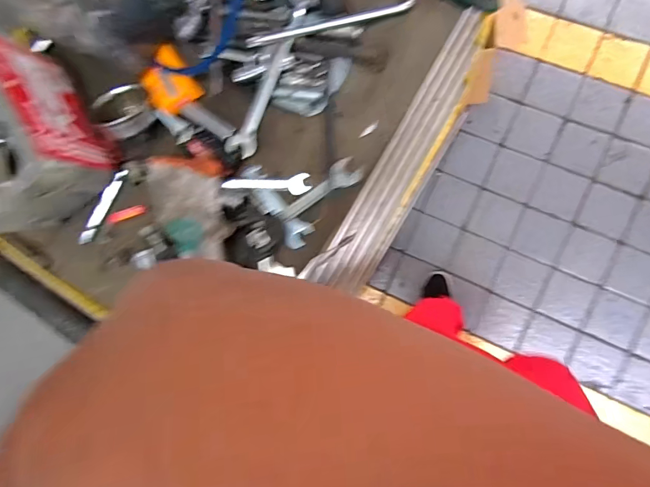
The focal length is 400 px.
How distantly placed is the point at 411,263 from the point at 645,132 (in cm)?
83.1

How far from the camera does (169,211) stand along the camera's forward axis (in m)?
0.423

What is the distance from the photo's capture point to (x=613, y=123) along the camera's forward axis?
1.193 m

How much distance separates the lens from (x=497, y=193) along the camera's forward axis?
1286 mm

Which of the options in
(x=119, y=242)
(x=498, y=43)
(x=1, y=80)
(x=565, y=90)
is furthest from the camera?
(x=565, y=90)

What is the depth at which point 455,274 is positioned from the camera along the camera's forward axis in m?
1.303

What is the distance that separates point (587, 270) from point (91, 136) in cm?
133.8

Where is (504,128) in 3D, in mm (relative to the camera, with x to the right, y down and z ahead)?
(595, -380, 1283)

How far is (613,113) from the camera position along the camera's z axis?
1195 mm

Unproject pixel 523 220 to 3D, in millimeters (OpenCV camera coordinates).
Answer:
(651, -75, 1267)

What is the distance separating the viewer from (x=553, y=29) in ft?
4.100

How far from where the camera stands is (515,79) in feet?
4.164

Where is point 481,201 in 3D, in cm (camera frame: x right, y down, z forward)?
(52.4, -14.1, 129.8)

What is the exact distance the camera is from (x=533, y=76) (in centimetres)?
126.1

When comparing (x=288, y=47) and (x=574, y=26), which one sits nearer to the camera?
(x=288, y=47)

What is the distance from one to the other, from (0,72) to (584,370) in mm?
1498

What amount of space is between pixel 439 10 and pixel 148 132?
1.141 ft

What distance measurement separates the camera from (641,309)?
3.815 ft

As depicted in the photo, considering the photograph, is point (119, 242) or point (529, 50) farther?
point (529, 50)

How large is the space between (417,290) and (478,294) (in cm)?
20.2

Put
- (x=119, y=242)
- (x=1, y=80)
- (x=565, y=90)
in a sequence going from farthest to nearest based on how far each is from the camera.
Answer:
(x=565, y=90) → (x=119, y=242) → (x=1, y=80)

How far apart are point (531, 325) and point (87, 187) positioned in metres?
1.276

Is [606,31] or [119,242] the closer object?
[119,242]
